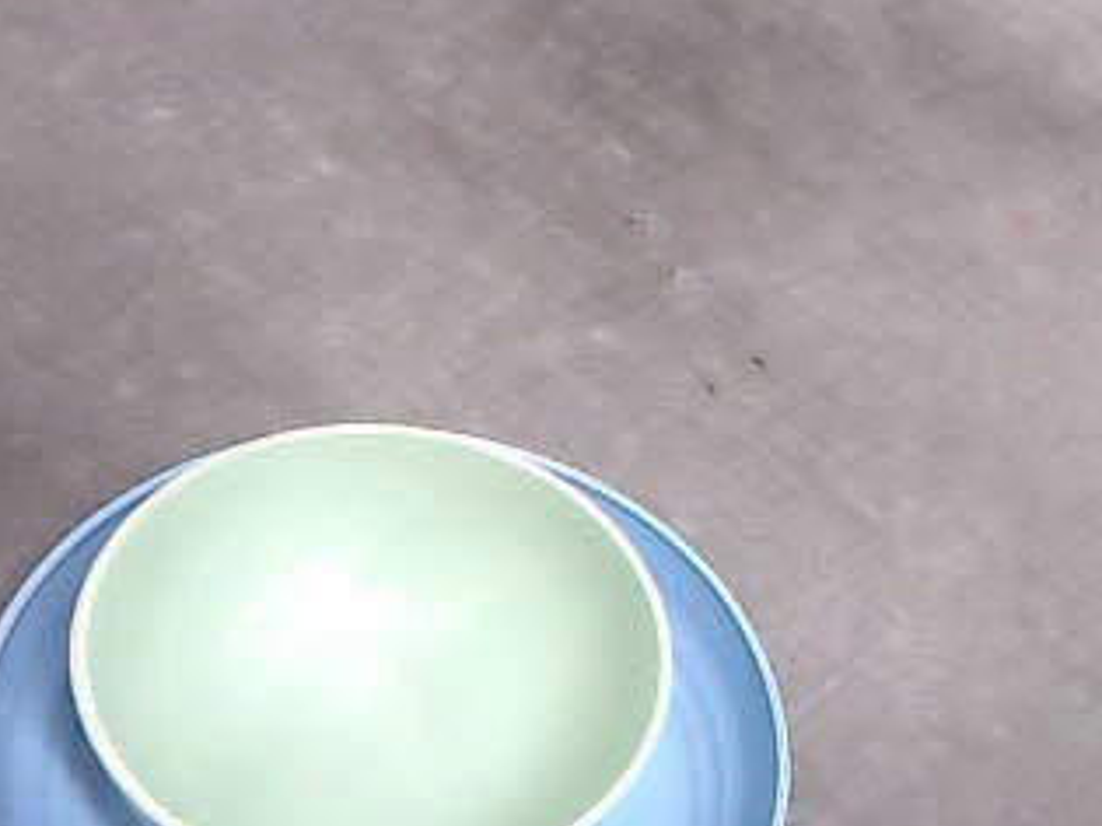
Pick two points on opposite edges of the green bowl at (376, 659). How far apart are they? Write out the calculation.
Real span: about 14.1 cm
Edges: (82, 723), (662, 607)
Span in pixels = sqrt((662 - 82)^2 + (723 - 607)^2) = 591 px
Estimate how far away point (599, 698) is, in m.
0.417
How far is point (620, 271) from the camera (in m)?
0.570
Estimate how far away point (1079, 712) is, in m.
0.487
